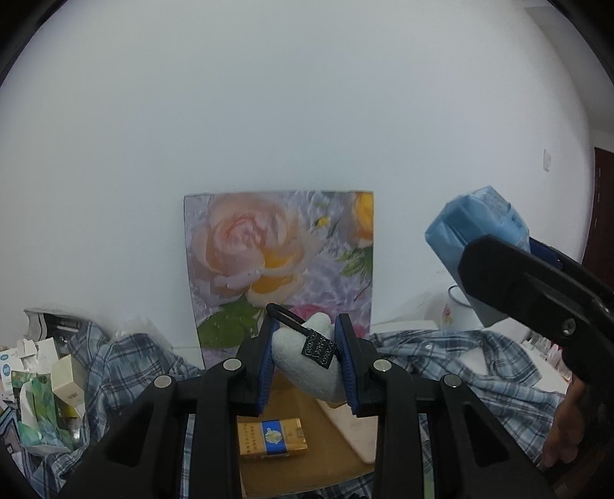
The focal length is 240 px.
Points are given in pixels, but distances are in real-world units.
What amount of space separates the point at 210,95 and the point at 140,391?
0.46 metres

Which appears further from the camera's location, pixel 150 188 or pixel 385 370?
pixel 150 188

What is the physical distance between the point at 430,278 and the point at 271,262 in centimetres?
38.6

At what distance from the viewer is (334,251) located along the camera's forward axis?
1.201 ft

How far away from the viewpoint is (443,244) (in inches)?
2.54

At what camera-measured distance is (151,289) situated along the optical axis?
34.7cm

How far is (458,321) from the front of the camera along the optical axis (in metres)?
0.42

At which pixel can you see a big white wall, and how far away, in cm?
(307, 115), 31.9 cm

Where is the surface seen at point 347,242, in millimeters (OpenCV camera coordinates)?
(63, -27, 368)

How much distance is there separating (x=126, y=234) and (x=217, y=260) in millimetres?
172

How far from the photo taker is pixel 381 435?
1.90 inches

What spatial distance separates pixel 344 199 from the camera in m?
0.36

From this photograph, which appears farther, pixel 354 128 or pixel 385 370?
pixel 354 128

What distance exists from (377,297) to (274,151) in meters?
0.35

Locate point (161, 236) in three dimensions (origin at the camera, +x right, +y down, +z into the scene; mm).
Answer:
(-233, -36, 325)

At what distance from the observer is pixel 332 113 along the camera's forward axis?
326 millimetres

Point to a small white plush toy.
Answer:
(307, 369)

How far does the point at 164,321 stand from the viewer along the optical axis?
37.4 centimetres

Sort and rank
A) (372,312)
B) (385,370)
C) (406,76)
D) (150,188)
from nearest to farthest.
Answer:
(385,370), (150,188), (406,76), (372,312)
